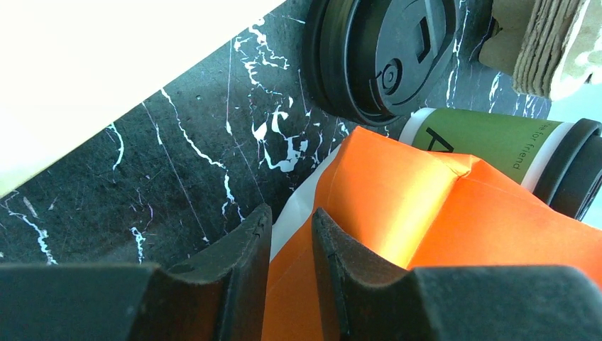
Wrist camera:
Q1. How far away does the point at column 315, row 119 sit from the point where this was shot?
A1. 0.189 m

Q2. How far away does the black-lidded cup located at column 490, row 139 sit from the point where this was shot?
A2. 0.202 m

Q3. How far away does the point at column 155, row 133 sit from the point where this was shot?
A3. 0.132 m

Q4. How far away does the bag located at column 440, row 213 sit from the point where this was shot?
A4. 0.133 m

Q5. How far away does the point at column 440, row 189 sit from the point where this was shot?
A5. 0.131 m

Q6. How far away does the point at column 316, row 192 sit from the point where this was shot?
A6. 0.147 m

